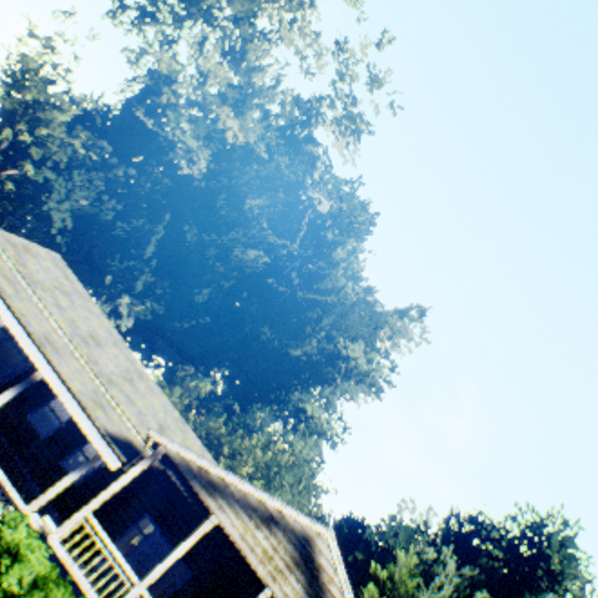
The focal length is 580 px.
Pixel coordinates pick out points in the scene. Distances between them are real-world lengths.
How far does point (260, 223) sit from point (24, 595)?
45.5 meters

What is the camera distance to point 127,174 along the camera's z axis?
47.9 meters

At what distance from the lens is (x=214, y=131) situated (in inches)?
2072

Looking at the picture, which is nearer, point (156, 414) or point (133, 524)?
point (133, 524)

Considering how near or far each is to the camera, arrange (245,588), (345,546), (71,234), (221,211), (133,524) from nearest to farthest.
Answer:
(133,524) → (245,588) → (71,234) → (221,211) → (345,546)

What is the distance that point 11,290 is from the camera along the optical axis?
1961 cm

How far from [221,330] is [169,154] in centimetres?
1618

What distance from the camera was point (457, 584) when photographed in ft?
152

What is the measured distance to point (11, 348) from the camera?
3185 centimetres

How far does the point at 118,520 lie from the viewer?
67.9ft

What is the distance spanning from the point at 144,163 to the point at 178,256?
27.4 ft

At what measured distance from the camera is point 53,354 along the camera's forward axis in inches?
736

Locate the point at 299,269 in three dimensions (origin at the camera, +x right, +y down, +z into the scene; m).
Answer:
(0.16, -3.00, 52.79)

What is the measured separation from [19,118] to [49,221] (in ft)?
28.1

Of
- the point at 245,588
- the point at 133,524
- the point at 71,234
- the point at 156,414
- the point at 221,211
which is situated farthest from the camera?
the point at 221,211

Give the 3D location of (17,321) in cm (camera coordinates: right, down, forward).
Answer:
(-821, 52, 1791)

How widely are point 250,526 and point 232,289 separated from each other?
1429 inches

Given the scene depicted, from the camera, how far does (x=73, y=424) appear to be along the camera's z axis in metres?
22.2

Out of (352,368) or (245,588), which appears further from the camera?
(352,368)

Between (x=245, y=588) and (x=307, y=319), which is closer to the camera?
(x=245, y=588)

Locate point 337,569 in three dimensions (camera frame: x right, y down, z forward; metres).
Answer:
(1.19, 7.69, 17.75)

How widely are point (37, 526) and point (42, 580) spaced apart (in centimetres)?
972

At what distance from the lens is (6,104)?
42.2 m
